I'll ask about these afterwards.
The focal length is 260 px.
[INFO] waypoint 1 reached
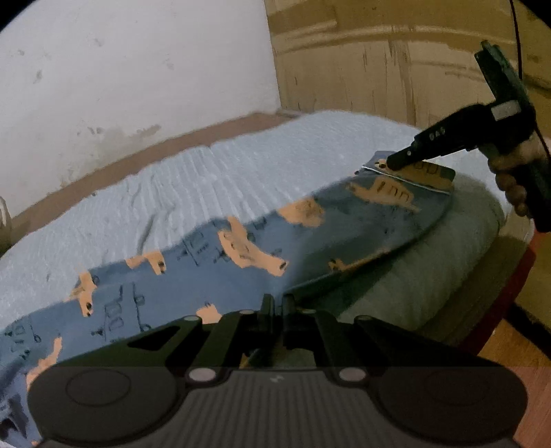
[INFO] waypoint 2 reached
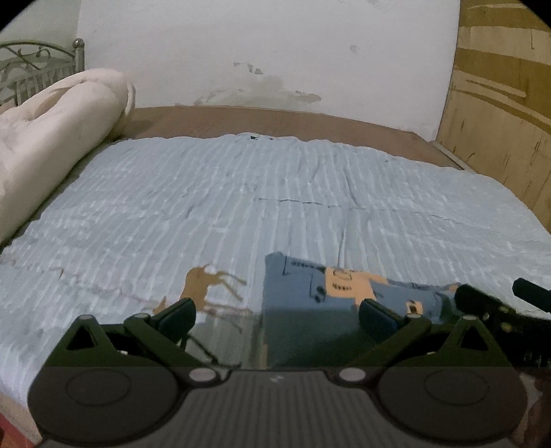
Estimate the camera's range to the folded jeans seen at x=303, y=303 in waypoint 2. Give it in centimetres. 19.0 cm.
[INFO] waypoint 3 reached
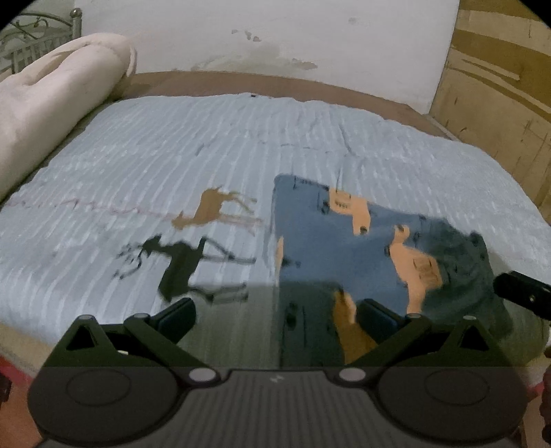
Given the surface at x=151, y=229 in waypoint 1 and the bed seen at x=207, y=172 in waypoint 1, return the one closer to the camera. The surface at x=151, y=229 in waypoint 1.
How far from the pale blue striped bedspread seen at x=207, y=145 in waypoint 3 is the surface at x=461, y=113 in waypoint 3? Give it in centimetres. 131.2 cm.
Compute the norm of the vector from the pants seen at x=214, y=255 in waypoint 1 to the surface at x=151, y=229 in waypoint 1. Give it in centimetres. 17.3 cm.
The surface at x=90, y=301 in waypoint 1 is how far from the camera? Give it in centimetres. 19.7 cm.
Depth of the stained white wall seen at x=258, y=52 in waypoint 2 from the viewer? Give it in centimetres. 107.2 cm.
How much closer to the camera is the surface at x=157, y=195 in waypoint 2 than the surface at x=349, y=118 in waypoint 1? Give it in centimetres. 28.4 cm.
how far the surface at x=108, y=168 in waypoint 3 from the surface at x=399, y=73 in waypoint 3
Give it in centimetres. 151.4 cm.
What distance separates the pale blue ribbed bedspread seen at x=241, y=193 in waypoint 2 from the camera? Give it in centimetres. 38.3 cm.
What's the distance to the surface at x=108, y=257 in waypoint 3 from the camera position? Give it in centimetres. 18.0 cm.
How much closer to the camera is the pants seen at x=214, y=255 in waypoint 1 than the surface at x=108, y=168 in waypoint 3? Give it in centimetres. 6.4 cm.
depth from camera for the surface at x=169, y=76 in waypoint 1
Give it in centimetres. 110.1 cm.
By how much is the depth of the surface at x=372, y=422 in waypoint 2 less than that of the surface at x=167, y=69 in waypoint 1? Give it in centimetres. 103.2 cm.
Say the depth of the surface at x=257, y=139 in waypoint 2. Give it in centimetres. 59.3 cm.
